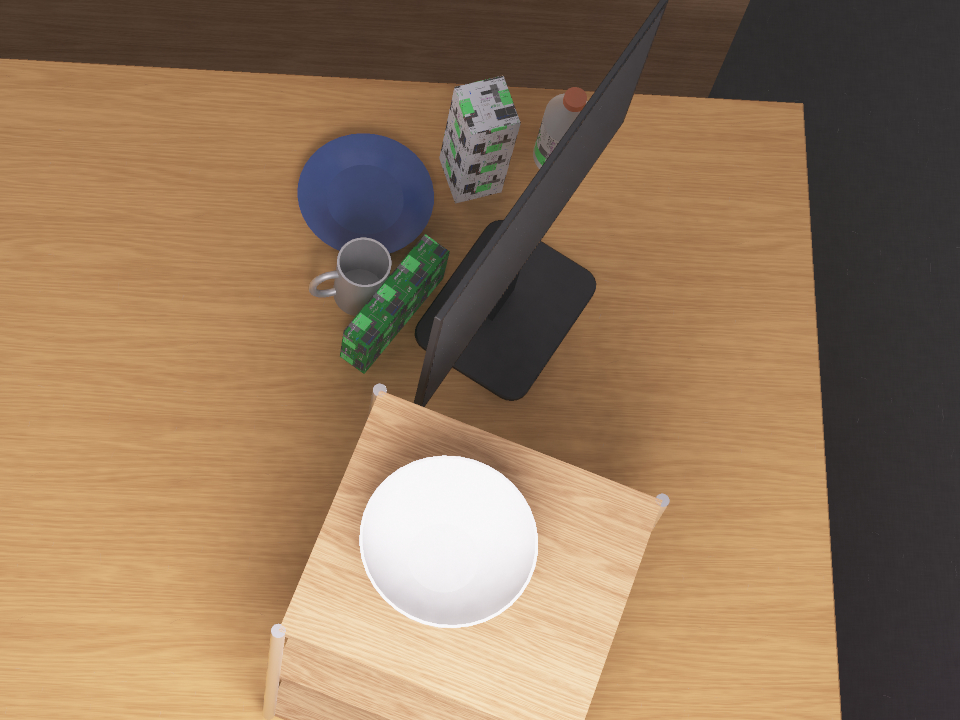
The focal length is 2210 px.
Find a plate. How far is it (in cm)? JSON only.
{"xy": [365, 192], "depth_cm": 296.0}
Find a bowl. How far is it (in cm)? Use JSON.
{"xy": [448, 541], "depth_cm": 238.4}
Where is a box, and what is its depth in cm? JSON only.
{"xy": [479, 139], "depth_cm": 281.0}
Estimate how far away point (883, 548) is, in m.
3.527
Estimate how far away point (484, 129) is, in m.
2.793
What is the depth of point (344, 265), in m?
2.884
